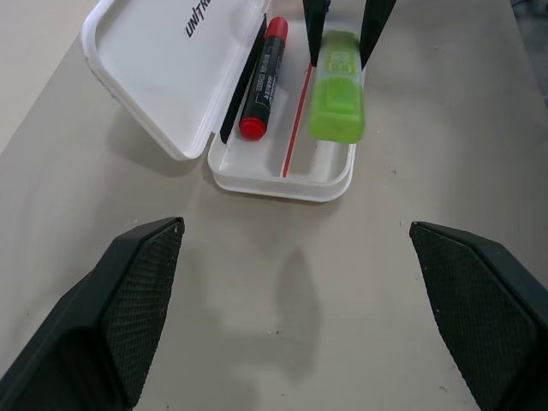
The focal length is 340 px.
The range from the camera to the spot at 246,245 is 191 mm.
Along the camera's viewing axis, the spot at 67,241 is 211 mm out.
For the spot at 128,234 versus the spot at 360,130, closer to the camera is the spot at 128,234.
